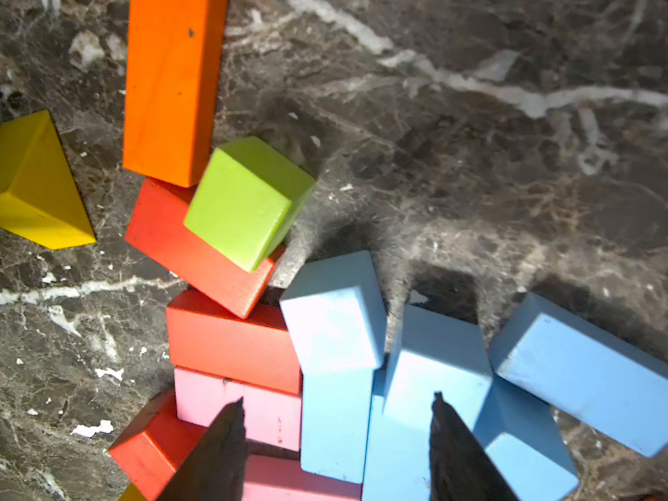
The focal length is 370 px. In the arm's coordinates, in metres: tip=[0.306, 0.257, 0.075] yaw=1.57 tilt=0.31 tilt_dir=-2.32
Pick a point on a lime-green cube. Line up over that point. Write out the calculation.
Lime-green cube: at (248, 202)
Where the gripper would land: (356, 344)
Offset right in the image ≈ -0.036 m
Offset up in the image ≈ 0.045 m
Image right, in the arm's axes = (cos(yaw), sin(yaw)) = (cos(1.57), sin(1.57)) = (0.001, 1.000)
Image up, in the arm's axes = (-sin(yaw), cos(yaw)) = (-1.000, 0.001)
Move = offset right × image right + offset up × image up = -0.036 × (0.001, 1.000) + 0.045 × (-1.000, 0.001) = (-0.045, -0.036) m
Goal = tip + move = (0.306, 0.257) + (-0.045, -0.036) = (0.261, 0.221) m
Length of the move = √((-0.045)² + (-0.036)²) = 0.058 m
Lined up before moving (within 0.02 m)? 0.058 ≥ 0.02, so no
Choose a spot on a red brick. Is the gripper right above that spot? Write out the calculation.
Red brick: at (230, 342)
Where the gripper would land: (356, 344)
Offset right in the image ≈ -0.056 m
Offset up in the image ≈ -0.017 m
Image right, in the arm's axes = (cos(yaw), sin(yaw)) = (cos(1.57), sin(1.57)) = (0.001, 1.000)
Image up, in the arm's axes = (-sin(yaw), cos(yaw)) = (-1.000, 0.001)
Move = offset right × image right + offset up × image up = -0.056 × (0.001, 1.000) + (-0.017) × (-1.000, 0.001) = (0.017, -0.056) m
Goal = tip + move = (0.306, 0.257) + (0.017, -0.056) = (0.323, 0.201) m
Length of the move = √(0.017² + (-0.056)²) = 0.059 m
Lined up (within 0.02 m)? 0.059 ≥ 0.02, so no
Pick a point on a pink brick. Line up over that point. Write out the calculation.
Pink brick: at (204, 399)
Where the gripper would land: (356, 344)
Offset right in the image ≈ -0.072 m
Offset up in the image ≈ -0.047 m
Image right, in the arm's axes = (cos(yaw), sin(yaw)) = (cos(1.57), sin(1.57)) = (0.001, 1.000)
Image up, in the arm's axes = (-sin(yaw), cos(yaw)) = (-1.000, 0.001)
Move = offset right × image right + offset up × image up = -0.072 × (0.001, 1.000) + (-0.047) × (-1.000, 0.001) = (0.047, -0.072) m
Goal = tip + move = (0.306, 0.257) + (0.047, -0.072) = (0.353, 0.185) m
Length of the move = √(0.047² + (-0.072)²) = 0.086 m
Lined up before moving (within 0.02 m)? 0.086 ≥ 0.02, so no
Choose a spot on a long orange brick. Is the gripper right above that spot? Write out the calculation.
Long orange brick: at (176, 33)
Where the gripper would land: (356, 344)
Offset right in the image ≈ -0.065 m
Offset up in the image ≈ 0.096 m
Image right, in the arm's axes = (cos(yaw), sin(yaw)) = (cos(1.57), sin(1.57)) = (0.001, 1.000)
Image up, in the arm's axes = (-sin(yaw), cos(yaw)) = (-1.000, 0.001)
Move = offset right × image right + offset up × image up = -0.065 × (0.001, 1.000) + 0.096 × (-1.000, 0.001) = (-0.096, -0.065) m
Goal = tip + move = (0.306, 0.257) + (-0.096, -0.065) = (0.210, 0.192) m
Length of the move = √((-0.096)² + (-0.065)²) = 0.116 m
Lined up (within 0.02 m)? 0.116 ≥ 0.02, so no
